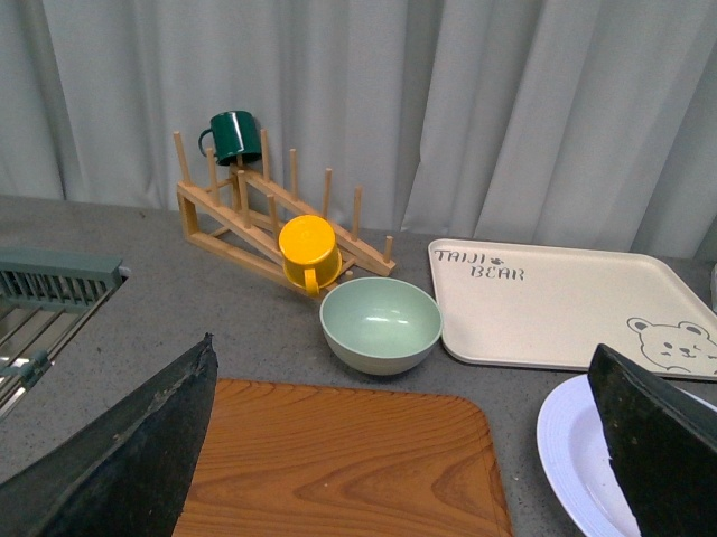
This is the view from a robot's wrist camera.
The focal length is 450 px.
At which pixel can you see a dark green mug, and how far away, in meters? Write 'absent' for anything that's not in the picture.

(233, 134), 0.689 meters

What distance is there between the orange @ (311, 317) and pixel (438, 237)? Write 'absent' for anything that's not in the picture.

absent

